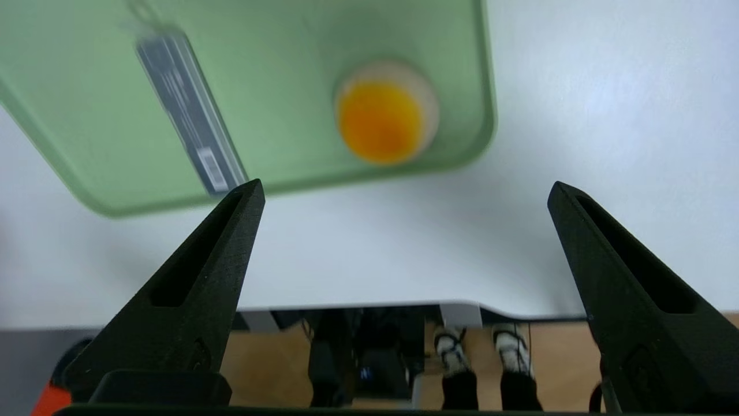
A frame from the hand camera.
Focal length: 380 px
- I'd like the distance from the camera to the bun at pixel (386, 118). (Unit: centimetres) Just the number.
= 22.6
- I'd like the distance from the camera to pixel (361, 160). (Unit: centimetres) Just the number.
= 28.3
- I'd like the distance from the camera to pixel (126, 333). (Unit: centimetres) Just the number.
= 6.6
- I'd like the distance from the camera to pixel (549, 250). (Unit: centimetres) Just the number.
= 29.6
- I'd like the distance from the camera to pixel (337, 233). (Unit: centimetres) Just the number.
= 32.9
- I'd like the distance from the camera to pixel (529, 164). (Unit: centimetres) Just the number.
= 26.1
